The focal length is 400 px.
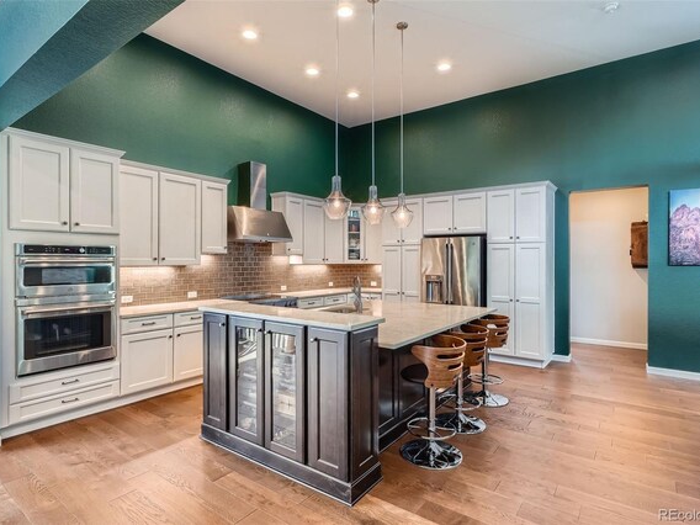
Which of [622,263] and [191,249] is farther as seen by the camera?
[622,263]

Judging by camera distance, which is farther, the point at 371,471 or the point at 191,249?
the point at 191,249

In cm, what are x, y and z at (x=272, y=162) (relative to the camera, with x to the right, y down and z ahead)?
(-122, -158, 623)

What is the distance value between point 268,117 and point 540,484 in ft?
18.7

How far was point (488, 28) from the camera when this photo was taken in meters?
4.48

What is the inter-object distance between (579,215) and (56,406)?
7.82 metres

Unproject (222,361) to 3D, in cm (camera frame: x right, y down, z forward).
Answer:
(-100, 78, 310)

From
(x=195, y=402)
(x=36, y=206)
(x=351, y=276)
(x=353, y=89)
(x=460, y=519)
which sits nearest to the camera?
(x=460, y=519)

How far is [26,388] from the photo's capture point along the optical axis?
10.7 ft

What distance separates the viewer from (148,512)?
2301mm

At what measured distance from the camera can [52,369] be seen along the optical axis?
11.1ft

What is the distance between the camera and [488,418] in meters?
3.69

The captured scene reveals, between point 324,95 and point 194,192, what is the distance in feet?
9.17

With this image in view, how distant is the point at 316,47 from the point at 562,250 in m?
4.39

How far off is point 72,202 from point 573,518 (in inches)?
174

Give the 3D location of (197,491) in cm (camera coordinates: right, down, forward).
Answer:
(-97, 145, 251)

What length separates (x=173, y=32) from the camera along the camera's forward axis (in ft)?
14.8

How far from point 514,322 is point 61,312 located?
5.28 m

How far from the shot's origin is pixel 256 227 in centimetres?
541

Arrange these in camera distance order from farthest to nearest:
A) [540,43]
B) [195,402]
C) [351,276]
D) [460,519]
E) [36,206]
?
[351,276], [540,43], [195,402], [36,206], [460,519]

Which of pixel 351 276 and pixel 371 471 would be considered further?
pixel 351 276

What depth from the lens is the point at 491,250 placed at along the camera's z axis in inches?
227

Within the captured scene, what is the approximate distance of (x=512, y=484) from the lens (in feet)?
8.55
